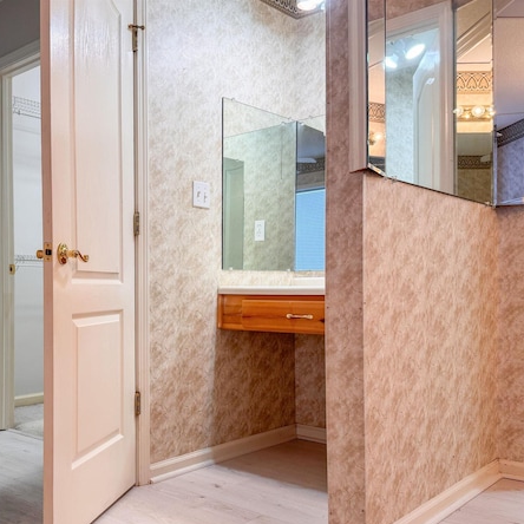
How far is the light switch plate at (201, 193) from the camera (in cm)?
257.0
